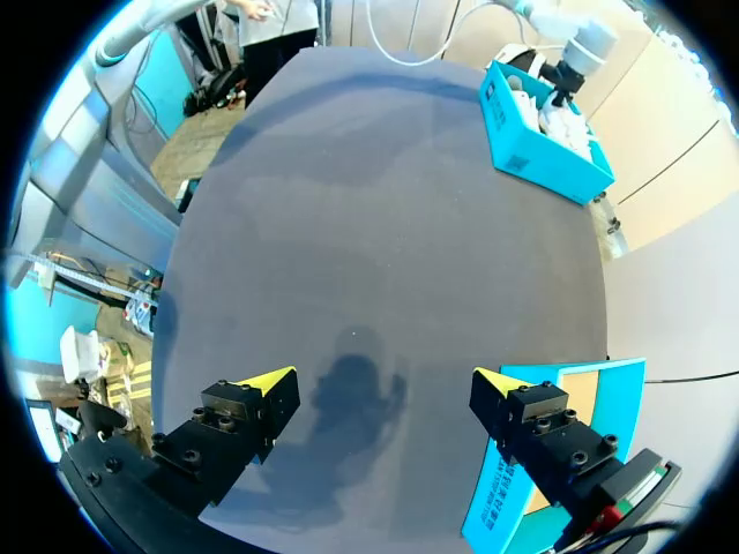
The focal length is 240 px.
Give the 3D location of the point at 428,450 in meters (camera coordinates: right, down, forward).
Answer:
(0.068, 0.263, 0.315)

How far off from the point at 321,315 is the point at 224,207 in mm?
294

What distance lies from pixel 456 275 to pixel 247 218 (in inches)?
14.97

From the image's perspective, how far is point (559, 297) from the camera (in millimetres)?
399

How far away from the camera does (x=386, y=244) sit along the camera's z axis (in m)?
0.388

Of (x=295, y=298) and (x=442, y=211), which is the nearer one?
(x=295, y=298)

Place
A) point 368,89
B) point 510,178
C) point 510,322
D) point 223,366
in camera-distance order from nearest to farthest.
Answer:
point 223,366
point 510,322
point 510,178
point 368,89

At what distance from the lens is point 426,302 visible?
37.1cm

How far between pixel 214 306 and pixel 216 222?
0.163 metres

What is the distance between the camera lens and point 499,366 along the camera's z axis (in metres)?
0.357

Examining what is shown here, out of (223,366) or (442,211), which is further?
(442,211)

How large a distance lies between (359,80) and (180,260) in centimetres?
64.4

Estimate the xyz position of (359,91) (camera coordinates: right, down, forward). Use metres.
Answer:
(-0.069, -0.506, 0.490)

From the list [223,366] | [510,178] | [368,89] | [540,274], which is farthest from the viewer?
[368,89]

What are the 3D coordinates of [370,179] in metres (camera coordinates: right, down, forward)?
(-0.029, -0.192, 0.417)

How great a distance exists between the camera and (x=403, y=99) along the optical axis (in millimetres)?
493

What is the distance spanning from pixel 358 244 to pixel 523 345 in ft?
1.095

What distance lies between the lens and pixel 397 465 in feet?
0.998

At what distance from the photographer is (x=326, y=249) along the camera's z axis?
14.83 inches

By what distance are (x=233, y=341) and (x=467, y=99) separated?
81.1 cm

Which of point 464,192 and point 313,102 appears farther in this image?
point 313,102

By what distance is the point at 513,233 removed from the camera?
0.420 m

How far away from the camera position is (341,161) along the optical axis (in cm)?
42.3
